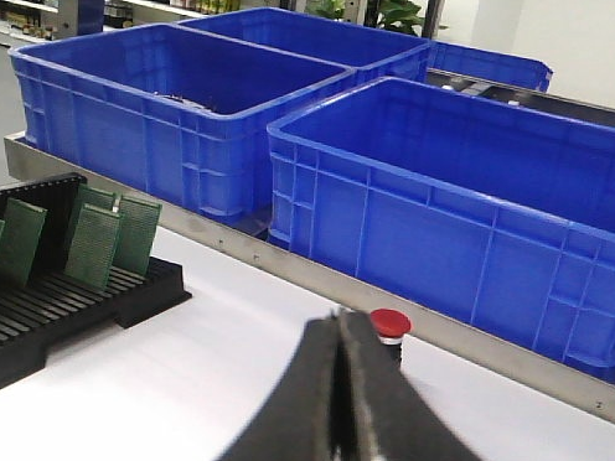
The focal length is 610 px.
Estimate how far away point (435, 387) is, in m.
0.589
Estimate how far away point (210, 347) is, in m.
0.591
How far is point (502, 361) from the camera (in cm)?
62.4
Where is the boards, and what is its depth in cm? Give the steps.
Location: (97, 243)
Endpoints: (84, 282), (102, 208)
Apparent size = √((102 − 84)² + (282 − 208)²) = 76 px
Actual size ≈ 7.4 cm
Depth = focal length × actual size ÷ apparent size = 610 × 7.4 ÷ 76 = 59.4 cm
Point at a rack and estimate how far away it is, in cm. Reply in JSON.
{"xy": [10, 338], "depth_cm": 50.1}
